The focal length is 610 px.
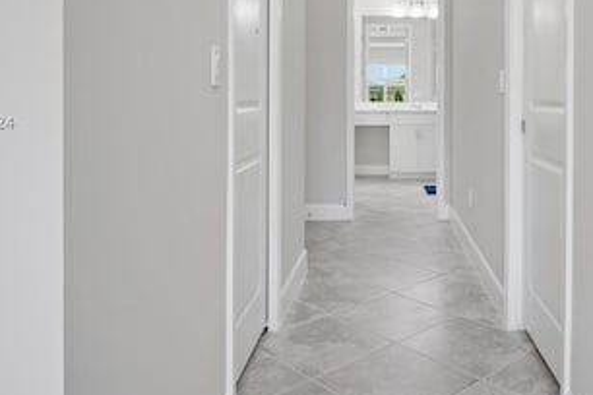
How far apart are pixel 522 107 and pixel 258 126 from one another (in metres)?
1.09

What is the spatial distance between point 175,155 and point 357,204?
14.2 feet

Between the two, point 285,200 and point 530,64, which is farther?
point 285,200

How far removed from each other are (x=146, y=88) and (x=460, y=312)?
2.04 metres

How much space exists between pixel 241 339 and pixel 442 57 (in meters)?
3.25

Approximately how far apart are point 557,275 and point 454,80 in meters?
2.66

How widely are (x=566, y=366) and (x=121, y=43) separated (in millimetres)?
1493

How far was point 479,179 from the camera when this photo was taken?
3.33 meters

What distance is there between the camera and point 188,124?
1.46 m

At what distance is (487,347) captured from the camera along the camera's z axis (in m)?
2.42

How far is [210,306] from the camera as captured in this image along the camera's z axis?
168 cm

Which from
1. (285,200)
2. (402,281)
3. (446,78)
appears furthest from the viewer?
(446,78)

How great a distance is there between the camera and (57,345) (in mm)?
1006

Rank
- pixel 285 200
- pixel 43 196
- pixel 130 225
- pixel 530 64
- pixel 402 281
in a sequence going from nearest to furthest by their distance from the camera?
pixel 43 196
pixel 130 225
pixel 530 64
pixel 285 200
pixel 402 281

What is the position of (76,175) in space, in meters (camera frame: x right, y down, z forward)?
(-0.33, -0.04, 0.99)

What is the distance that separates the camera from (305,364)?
92.8 inches

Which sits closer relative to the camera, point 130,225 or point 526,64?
point 130,225

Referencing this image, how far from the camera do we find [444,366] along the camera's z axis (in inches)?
89.5

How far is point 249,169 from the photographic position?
228 centimetres

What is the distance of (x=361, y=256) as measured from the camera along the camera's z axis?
3.87 m

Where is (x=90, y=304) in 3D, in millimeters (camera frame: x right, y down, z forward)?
(-320, 165, 1065)

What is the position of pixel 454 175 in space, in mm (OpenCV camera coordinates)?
(1169, -164, 4425)

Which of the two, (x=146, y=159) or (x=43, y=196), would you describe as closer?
(x=43, y=196)
